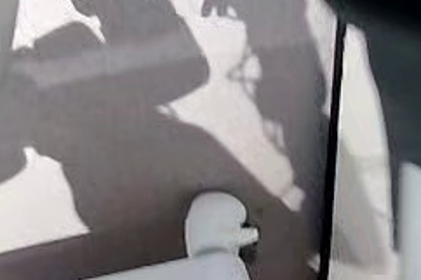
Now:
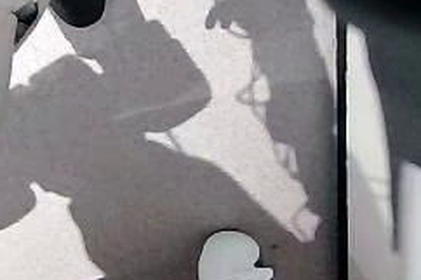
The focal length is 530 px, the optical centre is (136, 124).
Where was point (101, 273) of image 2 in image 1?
[88, 228]
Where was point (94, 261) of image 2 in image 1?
[82, 216]
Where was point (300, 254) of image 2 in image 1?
[285, 221]
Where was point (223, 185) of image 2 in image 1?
[215, 148]
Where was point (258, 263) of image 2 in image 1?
[244, 224]
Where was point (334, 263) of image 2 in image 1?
[318, 235]
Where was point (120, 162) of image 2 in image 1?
[115, 119]
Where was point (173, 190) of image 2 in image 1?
[165, 150]
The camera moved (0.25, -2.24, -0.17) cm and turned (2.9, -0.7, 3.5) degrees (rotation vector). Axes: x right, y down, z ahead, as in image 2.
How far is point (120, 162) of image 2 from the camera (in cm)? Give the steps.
Match in image 1: (115, 119)
Lens distortion: small
Corrected for the turn = (115, 119) rotated by (-2.9, 0.7, -3.5) degrees = (122, 147)
Shift in y = 147 - 162 = -15 px
Pixels from centre = 147 - 124 = 23 px
Depth = (focal length * move down - pixels from centre * move ahead) / shift = (530 * (-2.24) - 23 * (-0.17)) / (-15) = (-1187.2 - (-3.91)) / (-15) = -1183.29 / (-15) = 78.9 cm
